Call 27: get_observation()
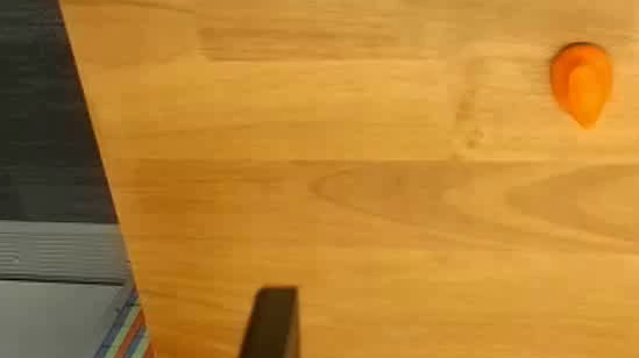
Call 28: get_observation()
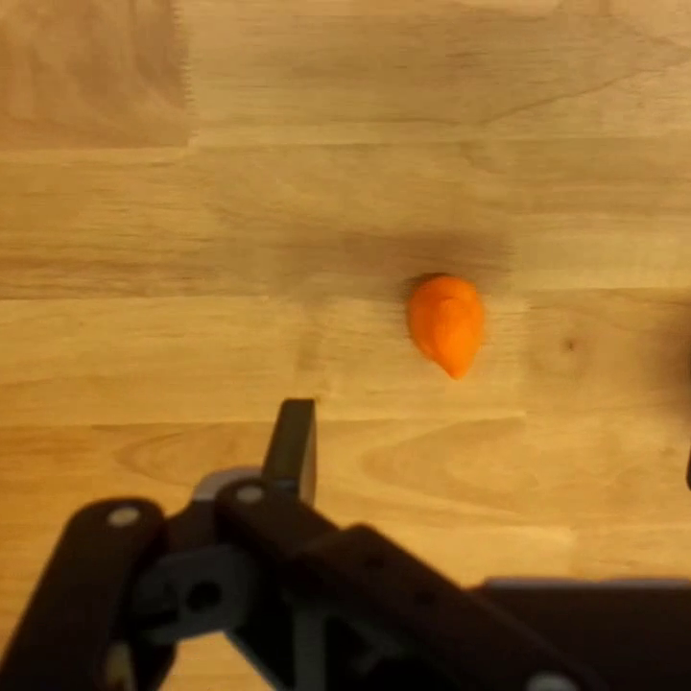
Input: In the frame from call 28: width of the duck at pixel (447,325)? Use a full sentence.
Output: In reality, the duck at pixel (447,325) is 4.0 centimeters wide.
